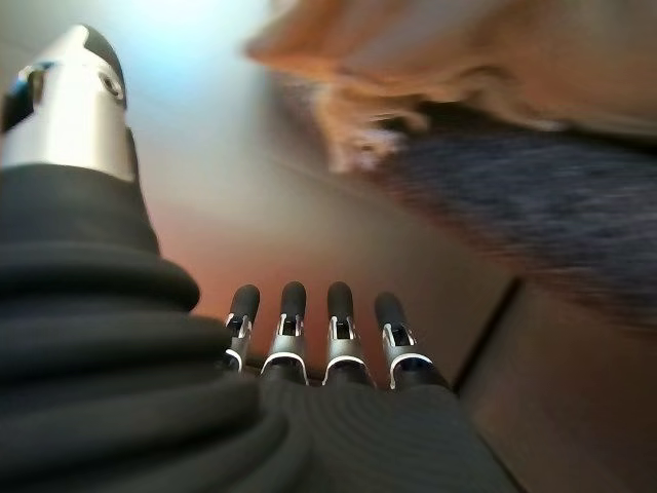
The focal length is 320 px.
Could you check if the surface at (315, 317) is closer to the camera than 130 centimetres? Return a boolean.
True
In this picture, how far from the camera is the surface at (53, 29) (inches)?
17.4 inches.
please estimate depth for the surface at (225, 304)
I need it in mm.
528 millimetres.
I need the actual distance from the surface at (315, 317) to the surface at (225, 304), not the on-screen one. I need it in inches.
6.2 inches.
